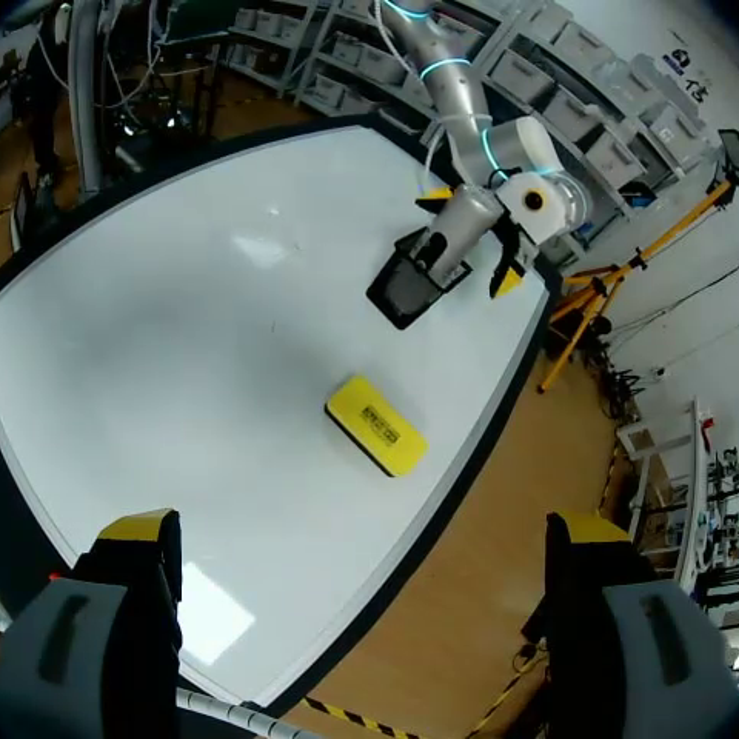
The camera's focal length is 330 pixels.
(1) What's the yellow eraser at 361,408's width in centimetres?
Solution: 5.2
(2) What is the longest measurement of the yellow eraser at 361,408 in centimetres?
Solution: 11.1
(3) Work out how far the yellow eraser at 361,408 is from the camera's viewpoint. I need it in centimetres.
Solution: 32.4
